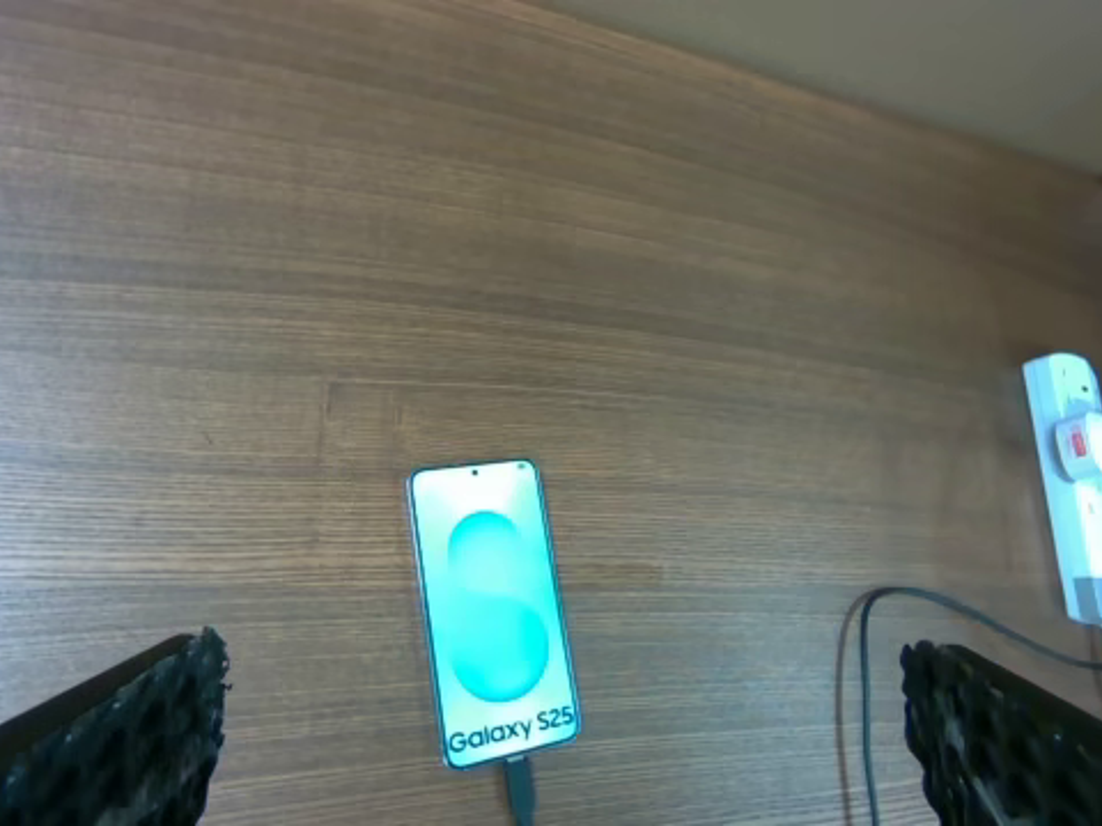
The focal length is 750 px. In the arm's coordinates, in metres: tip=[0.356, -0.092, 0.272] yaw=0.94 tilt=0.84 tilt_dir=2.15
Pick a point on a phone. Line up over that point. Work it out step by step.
Phone: at (508, 703)
Going straight down, the gripper lands at: (345, 662)
Error right in the picture ≈ 0.077 m
Error up in the picture ≈ -0.018 m
Picture right, in the arm's axes = (cos(yaw), sin(yaw)) = (cos(0.94), sin(0.94)) = (0.590, 0.808)
Picture up, in the arm's axes = (-sin(yaw), cos(yaw)) = (-0.808, 0.590)
Move = error right × picture right + error up × picture up = 0.077 × (0.590, 0.808) + (-0.018) × (-0.808, 0.590) = (0.060, 0.052) m
Goal = tip + move = (0.356, -0.092) + (0.060, 0.052) = (0.416, -0.040) m
Length of the move = √(0.060² + 0.052²) = 0.079 m
Lined up already (within 0.02 m)? 0.079 ≥ 0.02, so no
